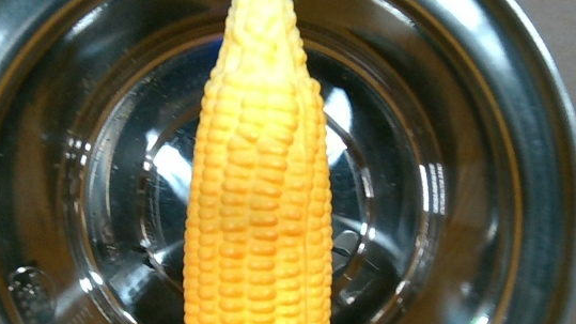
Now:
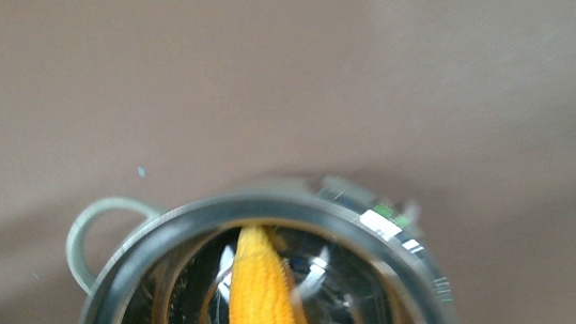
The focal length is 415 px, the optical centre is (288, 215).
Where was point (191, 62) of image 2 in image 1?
out of view
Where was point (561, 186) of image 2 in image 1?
out of view
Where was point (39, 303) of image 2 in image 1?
out of view
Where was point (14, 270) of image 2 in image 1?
out of view
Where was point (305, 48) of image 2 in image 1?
out of view
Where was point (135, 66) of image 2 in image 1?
out of view
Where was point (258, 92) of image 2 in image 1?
out of view
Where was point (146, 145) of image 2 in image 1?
out of view
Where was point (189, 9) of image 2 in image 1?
out of view
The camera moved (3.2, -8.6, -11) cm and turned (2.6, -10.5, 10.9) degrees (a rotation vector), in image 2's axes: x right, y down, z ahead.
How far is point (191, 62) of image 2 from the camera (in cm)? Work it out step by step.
In image 1: out of view, so can't triangulate
Depth: about 35.6 cm
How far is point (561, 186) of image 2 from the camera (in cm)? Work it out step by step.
In image 1: out of view, so can't triangulate
Depth: about 34.0 cm
